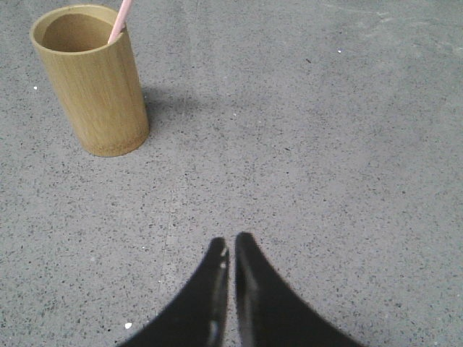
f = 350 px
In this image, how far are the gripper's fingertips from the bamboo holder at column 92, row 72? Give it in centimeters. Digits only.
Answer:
24.3
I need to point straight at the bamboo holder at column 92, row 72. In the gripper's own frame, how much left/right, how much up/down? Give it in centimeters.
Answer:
left by 11.6, up by 3.9
